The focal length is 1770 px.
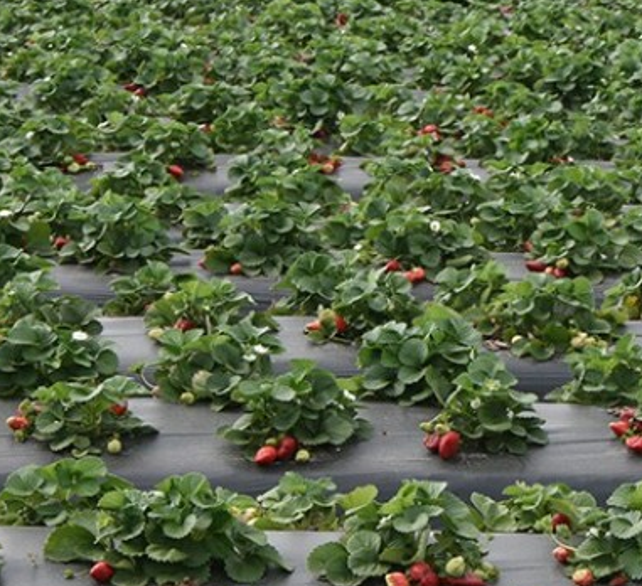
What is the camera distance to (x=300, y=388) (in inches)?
218

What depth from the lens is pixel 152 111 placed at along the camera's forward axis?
1004 centimetres

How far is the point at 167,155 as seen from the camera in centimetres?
893

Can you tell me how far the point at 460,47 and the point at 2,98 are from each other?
315 cm

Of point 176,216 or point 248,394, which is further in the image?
point 176,216

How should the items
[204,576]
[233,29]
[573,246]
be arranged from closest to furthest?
[204,576]
[573,246]
[233,29]

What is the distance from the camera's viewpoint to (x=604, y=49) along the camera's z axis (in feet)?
37.0

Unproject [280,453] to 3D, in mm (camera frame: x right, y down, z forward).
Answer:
(-125, 500, 5542)

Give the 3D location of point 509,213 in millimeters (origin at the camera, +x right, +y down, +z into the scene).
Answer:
(815, -346, 7619)

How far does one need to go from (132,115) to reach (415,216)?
2726mm

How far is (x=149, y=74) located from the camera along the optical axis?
10.7 metres

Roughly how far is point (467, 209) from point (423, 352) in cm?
212

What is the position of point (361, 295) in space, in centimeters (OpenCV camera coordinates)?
(15, 1, 644)

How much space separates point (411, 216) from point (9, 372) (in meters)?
2.01

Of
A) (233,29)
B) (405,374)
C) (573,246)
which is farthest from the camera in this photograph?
(233,29)

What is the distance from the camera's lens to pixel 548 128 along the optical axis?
8.98 m

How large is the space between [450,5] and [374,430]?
8066mm

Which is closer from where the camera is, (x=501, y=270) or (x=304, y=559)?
(x=304, y=559)

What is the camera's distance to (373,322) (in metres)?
6.51

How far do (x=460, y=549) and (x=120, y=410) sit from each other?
55.3 inches

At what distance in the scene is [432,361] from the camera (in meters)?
5.88

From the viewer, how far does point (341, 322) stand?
6.48 m

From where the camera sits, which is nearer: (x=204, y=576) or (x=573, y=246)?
(x=204, y=576)
